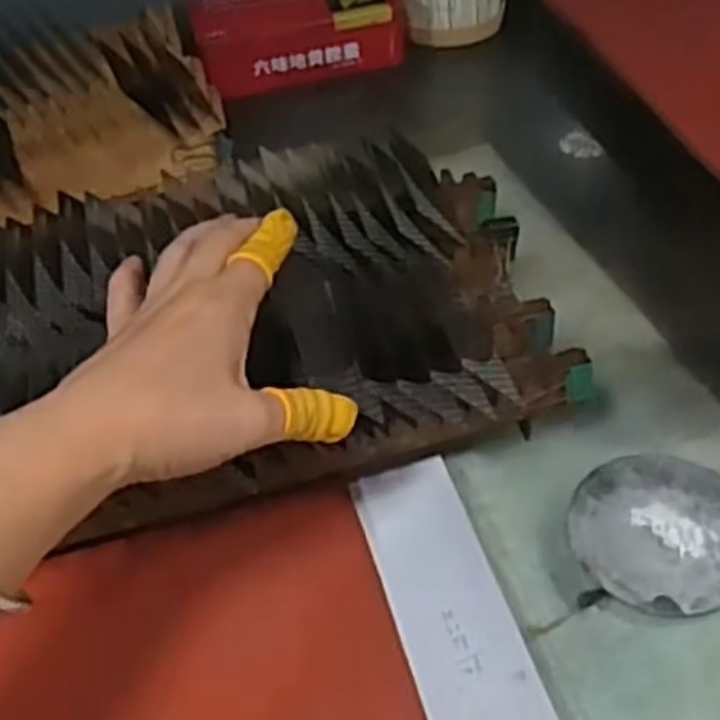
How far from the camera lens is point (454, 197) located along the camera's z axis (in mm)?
572

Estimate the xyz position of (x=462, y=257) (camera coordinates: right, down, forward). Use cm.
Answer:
(5.9, -5.9, 55.0)

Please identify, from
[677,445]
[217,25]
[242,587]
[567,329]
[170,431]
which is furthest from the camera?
[217,25]

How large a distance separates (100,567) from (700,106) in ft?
1.589

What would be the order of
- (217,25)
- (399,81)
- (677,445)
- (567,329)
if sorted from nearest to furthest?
(677,445) → (567,329) → (217,25) → (399,81)

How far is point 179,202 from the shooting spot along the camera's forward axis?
52.6 cm

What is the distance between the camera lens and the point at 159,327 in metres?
0.351

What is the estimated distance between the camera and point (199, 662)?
0.417 metres

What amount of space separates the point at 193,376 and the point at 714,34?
0.554 m

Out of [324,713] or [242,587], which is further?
[242,587]

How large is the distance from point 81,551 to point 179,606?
0.201 ft

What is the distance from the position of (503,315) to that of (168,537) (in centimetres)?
19.7

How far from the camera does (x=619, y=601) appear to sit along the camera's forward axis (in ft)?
1.409

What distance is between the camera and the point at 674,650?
418 millimetres

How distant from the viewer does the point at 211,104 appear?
2.060ft

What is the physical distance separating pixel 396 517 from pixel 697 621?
0.144 m

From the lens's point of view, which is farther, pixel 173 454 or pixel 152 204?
pixel 152 204

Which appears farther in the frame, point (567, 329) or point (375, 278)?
point (567, 329)

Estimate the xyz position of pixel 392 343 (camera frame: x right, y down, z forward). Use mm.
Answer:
(15, -8, 436)

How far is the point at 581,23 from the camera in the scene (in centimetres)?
74.5

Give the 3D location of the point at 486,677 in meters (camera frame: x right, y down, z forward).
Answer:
(0.053, 0.133, 0.411)

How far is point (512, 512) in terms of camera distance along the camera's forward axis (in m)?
0.476

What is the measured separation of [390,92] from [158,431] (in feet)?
1.913
